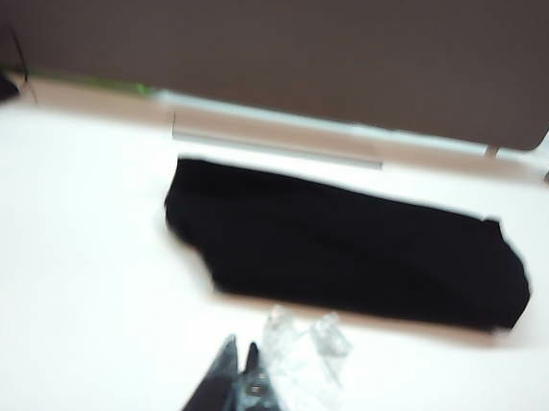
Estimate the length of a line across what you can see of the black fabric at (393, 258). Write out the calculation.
Physical span ≈ 44.3 cm
Opposite edges: (166, 217), (527, 282)
Span in the image = √((527 - 166)² + (282 - 217)²) = 367 px
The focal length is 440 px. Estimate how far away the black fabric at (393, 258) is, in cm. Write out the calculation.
Distance = focal length × physical span / span in the image = 440 × 44.3 / 367 = 53.1 cm
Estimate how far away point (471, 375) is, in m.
0.429
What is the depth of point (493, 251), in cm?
59.2
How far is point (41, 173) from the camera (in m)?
0.532
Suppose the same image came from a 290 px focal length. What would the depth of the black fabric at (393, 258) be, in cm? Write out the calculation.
Distance = focal length × physical span / span in the image = 290 × 44.3 / 367 = 35.0 cm
